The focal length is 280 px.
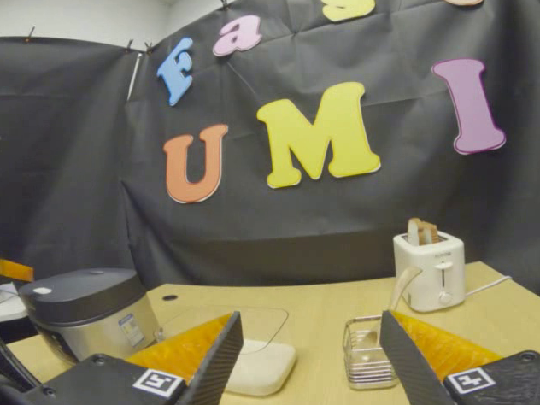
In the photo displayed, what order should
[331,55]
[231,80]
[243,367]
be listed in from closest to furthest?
[243,367] < [331,55] < [231,80]

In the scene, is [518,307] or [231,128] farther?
[231,128]

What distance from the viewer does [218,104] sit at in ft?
2.347

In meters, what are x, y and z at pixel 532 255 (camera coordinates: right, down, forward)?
(0.593, 0.132, 0.421)

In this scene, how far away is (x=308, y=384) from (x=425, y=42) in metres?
0.727

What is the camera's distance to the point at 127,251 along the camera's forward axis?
84.6 centimetres

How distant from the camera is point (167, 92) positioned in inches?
31.75

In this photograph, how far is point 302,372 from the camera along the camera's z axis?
0.882 feet

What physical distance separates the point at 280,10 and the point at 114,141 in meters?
0.692

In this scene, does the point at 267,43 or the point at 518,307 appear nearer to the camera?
the point at 518,307

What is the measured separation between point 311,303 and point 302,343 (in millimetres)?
149

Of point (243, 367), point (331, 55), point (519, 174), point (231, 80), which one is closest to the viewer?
point (243, 367)

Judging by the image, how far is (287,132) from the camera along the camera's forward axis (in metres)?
0.616

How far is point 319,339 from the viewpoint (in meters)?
0.347

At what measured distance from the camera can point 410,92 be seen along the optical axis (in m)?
0.495

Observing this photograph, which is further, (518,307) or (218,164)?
(218,164)

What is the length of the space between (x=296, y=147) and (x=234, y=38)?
1.452 feet

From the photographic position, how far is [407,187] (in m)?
0.520

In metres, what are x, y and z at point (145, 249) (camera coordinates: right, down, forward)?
(-0.398, 0.163, 0.822)

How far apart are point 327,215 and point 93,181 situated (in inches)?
28.71

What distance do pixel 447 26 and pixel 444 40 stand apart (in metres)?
0.050

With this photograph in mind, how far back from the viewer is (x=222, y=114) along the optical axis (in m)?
0.710

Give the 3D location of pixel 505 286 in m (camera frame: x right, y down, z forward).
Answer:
(0.421, 0.170, 0.355)
